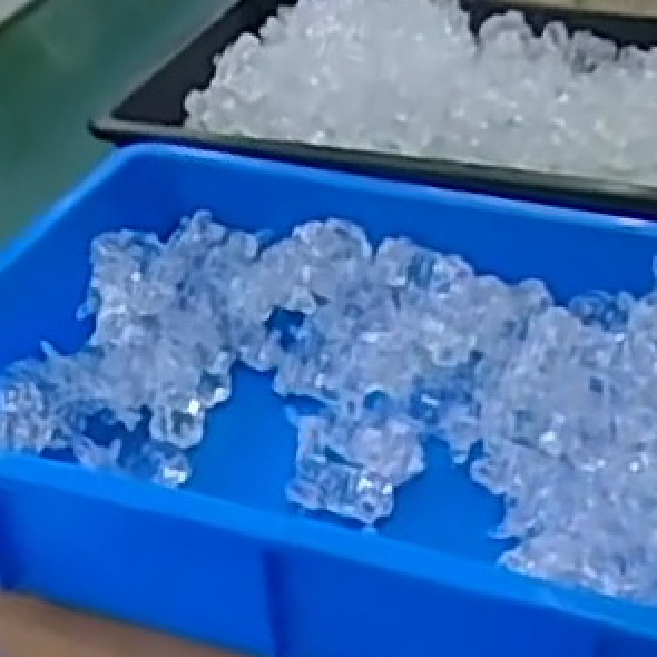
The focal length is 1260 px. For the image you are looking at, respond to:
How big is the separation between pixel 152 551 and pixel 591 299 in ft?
0.89

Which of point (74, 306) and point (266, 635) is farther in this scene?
point (74, 306)

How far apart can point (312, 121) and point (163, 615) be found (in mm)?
324

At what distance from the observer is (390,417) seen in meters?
0.61

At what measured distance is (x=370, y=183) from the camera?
68.3 cm

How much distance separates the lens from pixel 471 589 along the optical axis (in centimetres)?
44.0

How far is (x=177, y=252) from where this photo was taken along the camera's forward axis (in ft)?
2.32

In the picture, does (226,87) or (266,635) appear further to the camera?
(226,87)

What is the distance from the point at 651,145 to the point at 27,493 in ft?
1.30

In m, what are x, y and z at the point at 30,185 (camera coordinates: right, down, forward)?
(-0.294, -0.140, 1.294)

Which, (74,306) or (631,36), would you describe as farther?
(631,36)

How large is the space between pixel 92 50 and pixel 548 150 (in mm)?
1161

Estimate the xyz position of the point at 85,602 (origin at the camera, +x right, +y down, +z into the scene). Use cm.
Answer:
(-10.6, 12.0, 55.7)

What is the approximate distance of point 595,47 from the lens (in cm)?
86.2

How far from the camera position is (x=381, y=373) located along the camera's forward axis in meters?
0.63

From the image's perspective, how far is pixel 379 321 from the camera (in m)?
0.66

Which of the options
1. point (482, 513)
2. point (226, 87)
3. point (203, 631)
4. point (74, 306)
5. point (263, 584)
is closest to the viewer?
point (263, 584)

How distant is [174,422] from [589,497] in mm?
213

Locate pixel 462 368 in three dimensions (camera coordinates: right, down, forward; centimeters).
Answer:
(6.6, 2.0, 62.4)

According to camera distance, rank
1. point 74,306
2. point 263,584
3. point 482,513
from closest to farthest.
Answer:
point 263,584 < point 482,513 < point 74,306

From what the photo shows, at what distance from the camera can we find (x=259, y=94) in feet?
2.65

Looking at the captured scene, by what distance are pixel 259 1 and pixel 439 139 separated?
0.29 meters

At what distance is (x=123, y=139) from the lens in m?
0.75
